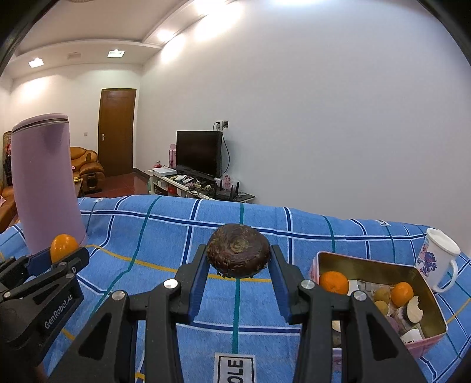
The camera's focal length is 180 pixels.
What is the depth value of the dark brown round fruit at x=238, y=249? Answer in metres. It's roughly 0.106 m from the lens.
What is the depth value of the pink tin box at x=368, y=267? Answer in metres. It's roughly 0.206 m from the lens.
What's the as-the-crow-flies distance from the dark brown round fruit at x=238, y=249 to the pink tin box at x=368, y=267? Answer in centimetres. Just about 22.9 cm.
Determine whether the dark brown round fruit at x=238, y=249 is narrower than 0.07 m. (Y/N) Y.
